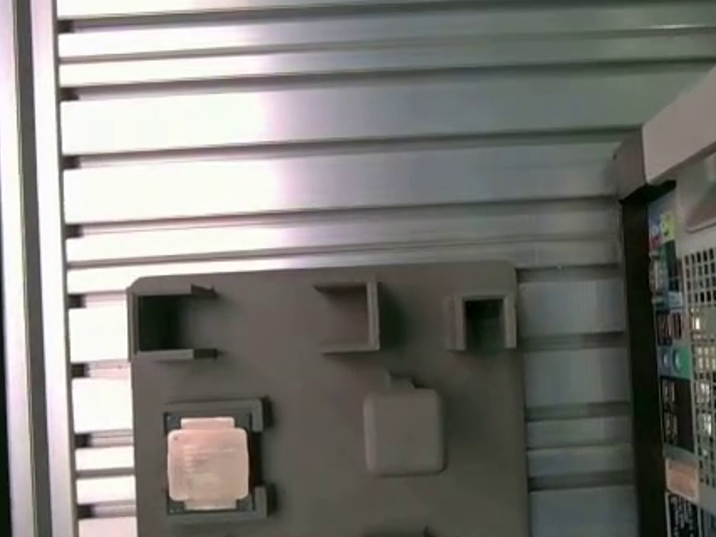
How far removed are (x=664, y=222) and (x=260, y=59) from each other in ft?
0.80

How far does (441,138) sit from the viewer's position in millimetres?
389

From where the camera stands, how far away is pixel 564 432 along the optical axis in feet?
1.21

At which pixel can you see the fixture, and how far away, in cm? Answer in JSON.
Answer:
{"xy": [311, 479], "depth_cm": 36.6}

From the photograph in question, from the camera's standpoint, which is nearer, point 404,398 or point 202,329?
point 404,398

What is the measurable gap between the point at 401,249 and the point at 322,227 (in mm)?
47

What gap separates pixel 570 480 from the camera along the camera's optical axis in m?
0.37

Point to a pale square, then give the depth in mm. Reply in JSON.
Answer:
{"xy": [210, 462], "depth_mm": 355}

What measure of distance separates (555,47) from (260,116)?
6.95 inches

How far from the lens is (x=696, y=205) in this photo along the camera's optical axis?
30.5 cm

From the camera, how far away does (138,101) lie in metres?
0.40

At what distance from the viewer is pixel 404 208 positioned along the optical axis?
0.39 metres

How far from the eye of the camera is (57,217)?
396 millimetres

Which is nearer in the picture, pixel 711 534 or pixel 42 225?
pixel 711 534

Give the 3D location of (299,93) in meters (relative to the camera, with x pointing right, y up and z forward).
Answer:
(-0.033, 0.101, 0.396)

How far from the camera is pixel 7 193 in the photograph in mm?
398

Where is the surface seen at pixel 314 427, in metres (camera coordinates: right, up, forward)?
(-0.024, -0.088, 0.369)

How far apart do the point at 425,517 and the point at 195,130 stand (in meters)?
0.26

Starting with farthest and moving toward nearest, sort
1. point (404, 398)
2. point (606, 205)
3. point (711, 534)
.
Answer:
point (606, 205) > point (711, 534) > point (404, 398)
